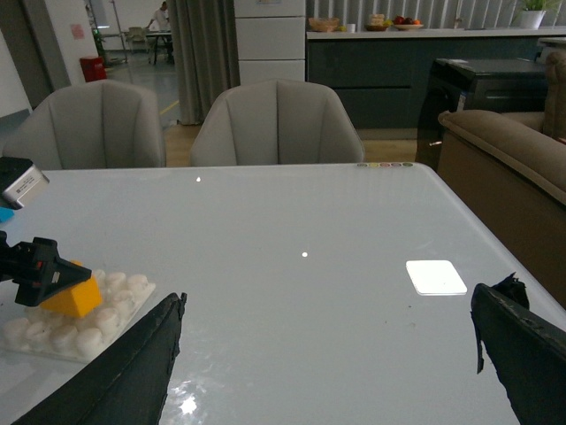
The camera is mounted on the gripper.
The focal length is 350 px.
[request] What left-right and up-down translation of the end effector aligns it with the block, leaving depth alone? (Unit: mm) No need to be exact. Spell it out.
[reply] Two hundred thirty-six millimetres to the left, then one hundred ninety-six millimetres down
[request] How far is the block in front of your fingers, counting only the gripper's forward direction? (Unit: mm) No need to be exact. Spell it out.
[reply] Two hundred eight millimetres
